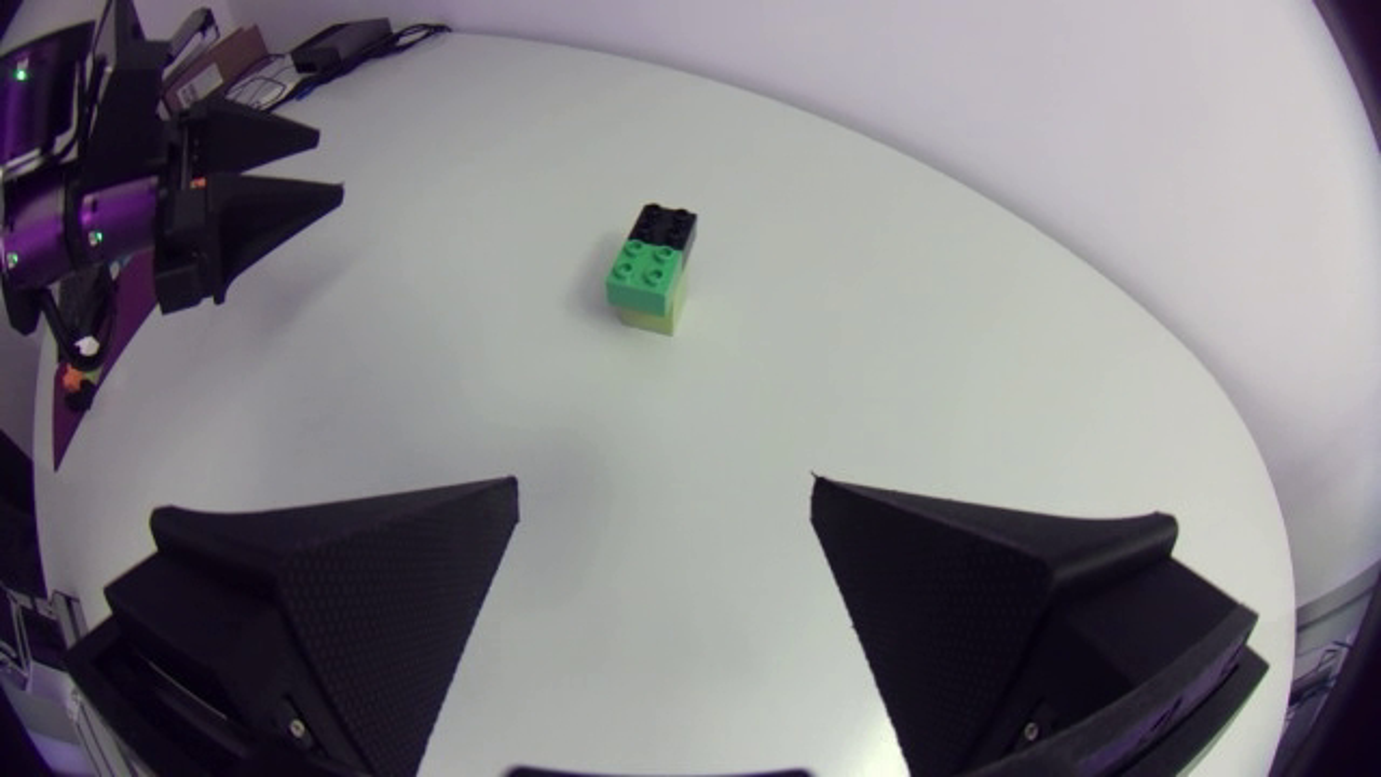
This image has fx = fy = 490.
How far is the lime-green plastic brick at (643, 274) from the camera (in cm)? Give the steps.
Physical size ≈ 3.6 cm
Endpoints: (636, 309), (650, 244)
Size in pixels = √((650 - 636)² + (309 - 244)²) = 66 px
Distance = focal length × physical size / size in pixels = 490 × 3.6 / 66 = 26.7 cm
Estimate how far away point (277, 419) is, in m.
0.257
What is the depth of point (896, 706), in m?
0.069
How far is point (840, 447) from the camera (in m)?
0.256
